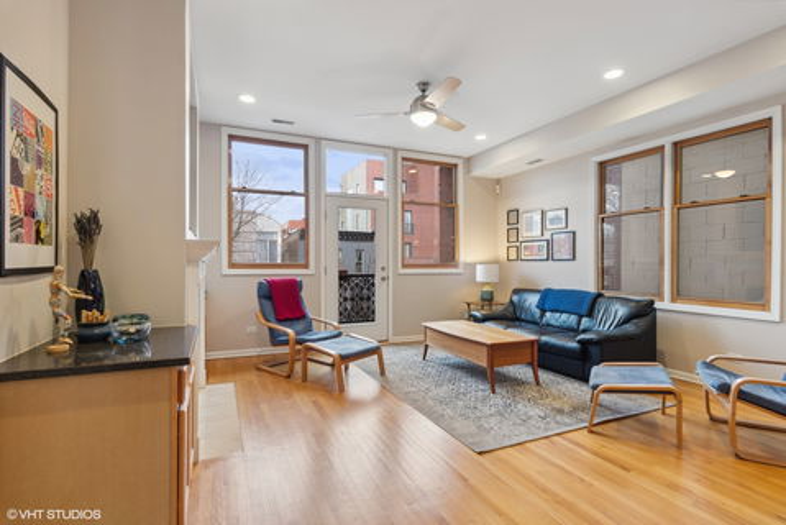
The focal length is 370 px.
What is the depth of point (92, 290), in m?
1.867
